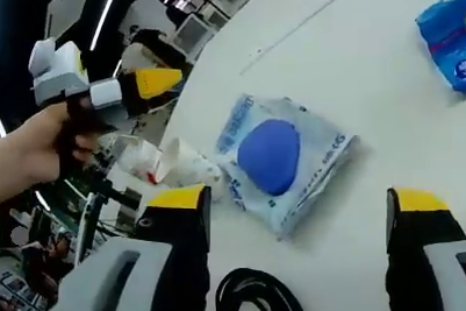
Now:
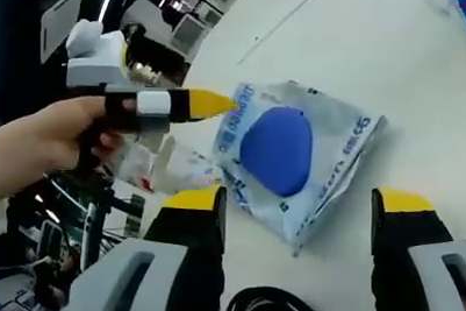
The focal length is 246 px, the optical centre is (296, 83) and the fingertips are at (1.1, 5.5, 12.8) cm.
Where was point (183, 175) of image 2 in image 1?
[187, 172]
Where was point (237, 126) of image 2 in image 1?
[237, 132]
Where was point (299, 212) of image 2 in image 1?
[283, 208]
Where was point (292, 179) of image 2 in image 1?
[280, 181]
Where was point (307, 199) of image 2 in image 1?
[290, 198]
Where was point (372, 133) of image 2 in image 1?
[346, 148]
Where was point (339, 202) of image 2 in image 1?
[314, 203]
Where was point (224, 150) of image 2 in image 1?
[224, 153]
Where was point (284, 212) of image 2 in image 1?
[271, 208]
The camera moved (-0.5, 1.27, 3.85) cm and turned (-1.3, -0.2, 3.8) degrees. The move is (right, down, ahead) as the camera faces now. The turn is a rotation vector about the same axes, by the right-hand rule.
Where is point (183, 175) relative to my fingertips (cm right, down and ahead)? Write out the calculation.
In image 1: (187, 172)
Lens distortion: too large to triangulate
Estimated depth ≈ 22.7 cm
Right of the camera ≈ -11.9 cm
Down from the camera ≈ 9.7 cm
From the fingertips = (right, down, depth) - fingertips = (-11.9, 9.7, 22.7) - (1.1, 5.5, 12.8) = (-13.0, 4.2, 9.9) cm
Between the fingers? no
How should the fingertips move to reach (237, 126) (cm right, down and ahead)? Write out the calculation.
In image 1: (237, 132)
Lens distortion: small
With the camera's turn undone = (237, 132) rotated by (1.3, 0.2, -3.8) degrees = (241, 130)
Shift in x = 241 - 237 = 4 px, too small to triangulate
Estimated depth ≈ 28.9 cm
Right of the camera ≈ -7.1 cm
Down from the camera ≈ 5.2 cm
From the fingertips = (right, down, depth) - fingertips = (-7.1, 5.2, 28.9) - (1.1, 5.5, 12.8) = (-8.2, -0.3, 16.1) cm
Between the fingers? no
